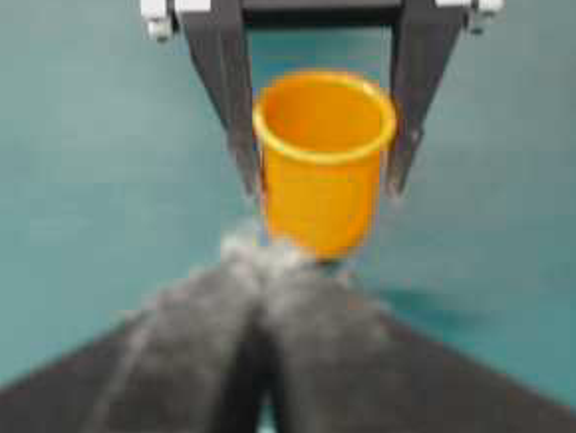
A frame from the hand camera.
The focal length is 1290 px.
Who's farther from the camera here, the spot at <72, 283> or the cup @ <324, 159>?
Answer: spot at <72, 283>
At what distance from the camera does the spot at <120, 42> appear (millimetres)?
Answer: 701
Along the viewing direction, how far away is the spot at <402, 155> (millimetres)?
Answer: 493
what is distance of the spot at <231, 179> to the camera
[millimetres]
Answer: 605
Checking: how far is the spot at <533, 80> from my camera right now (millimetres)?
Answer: 680
